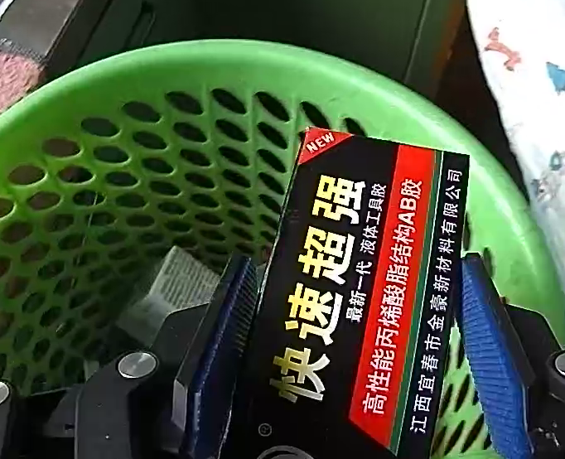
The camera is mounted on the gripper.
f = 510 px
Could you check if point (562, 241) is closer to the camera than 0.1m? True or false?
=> False
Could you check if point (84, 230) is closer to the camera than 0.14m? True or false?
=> False
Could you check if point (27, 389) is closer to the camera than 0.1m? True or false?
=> False
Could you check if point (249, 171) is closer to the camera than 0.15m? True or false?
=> False
